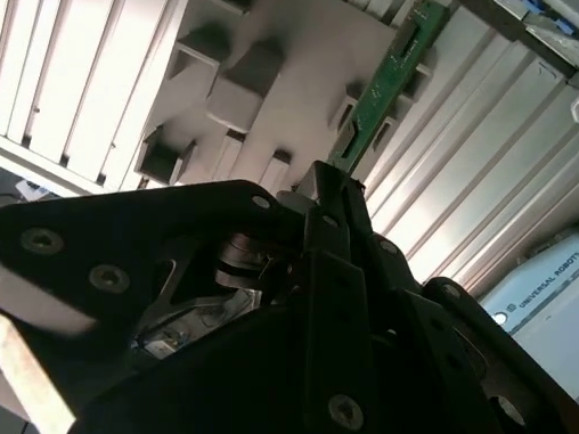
Verify: the spot at pixel <268, 320> has smaller depth from the camera than the spot at pixel <247, 195>. Reply YES or NO.
=> YES.
Point to the ram, then give the depth in mm. If it isn't there, say 'NOT_FOUND'.
=> <388, 81>, 172 mm
